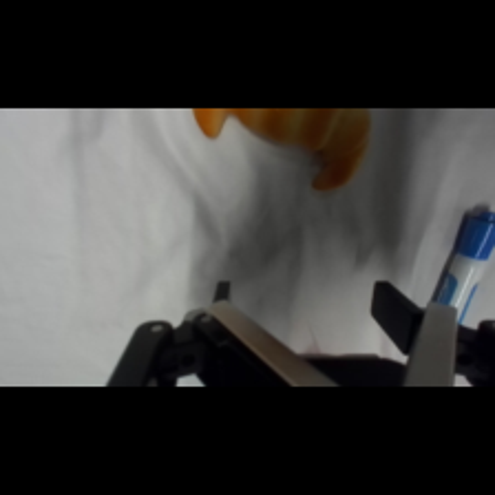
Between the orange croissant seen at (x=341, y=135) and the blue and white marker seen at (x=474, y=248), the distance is 118 millimetres.
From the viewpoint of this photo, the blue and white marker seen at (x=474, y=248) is 177 millimetres away.
